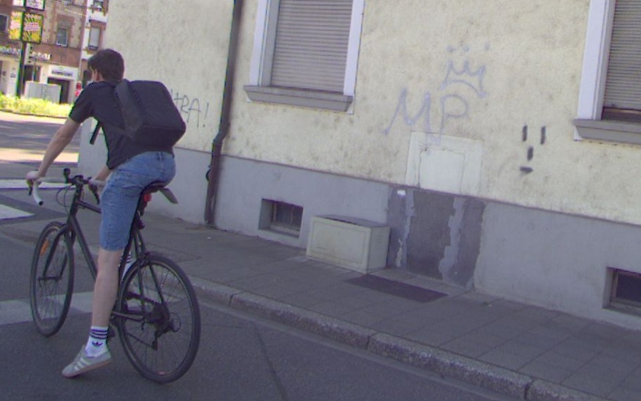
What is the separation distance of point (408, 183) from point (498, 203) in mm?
1029

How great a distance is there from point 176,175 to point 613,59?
4227 mm

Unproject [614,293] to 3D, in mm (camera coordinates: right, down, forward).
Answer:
(2625, 797, 6554)

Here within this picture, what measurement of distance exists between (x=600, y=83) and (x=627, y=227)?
1.26 metres

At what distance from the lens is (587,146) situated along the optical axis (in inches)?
259

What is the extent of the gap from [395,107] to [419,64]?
1.65 ft

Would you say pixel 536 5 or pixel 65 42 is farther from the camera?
pixel 65 42

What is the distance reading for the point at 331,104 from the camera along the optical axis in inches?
320

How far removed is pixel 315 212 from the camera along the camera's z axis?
27.3ft

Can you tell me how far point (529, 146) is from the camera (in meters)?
6.91

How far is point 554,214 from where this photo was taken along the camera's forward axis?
6.72 m

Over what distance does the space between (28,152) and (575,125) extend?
1426cm

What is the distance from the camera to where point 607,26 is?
6436 millimetres

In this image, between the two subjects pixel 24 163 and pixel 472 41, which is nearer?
pixel 472 41

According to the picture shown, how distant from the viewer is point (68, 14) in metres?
66.5

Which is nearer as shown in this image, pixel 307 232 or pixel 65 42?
pixel 307 232

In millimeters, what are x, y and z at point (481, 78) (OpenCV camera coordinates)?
(1576, -1144, 7158)

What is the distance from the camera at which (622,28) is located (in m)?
6.50

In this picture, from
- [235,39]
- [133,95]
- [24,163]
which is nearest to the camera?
[133,95]

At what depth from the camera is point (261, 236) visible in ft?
28.8

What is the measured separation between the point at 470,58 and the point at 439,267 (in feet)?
6.62

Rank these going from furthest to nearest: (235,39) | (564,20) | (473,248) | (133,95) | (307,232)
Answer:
1. (235,39)
2. (307,232)
3. (473,248)
4. (564,20)
5. (133,95)

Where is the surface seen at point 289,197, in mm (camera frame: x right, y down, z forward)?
(-332, -35, 8546)
